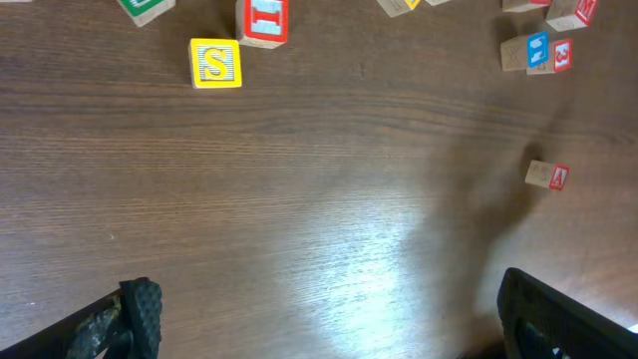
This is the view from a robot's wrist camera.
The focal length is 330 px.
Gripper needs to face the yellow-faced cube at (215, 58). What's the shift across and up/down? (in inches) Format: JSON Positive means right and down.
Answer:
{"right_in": -2.7, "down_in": -2.0}
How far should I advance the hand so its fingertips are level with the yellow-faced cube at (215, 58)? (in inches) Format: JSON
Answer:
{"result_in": 6.1}
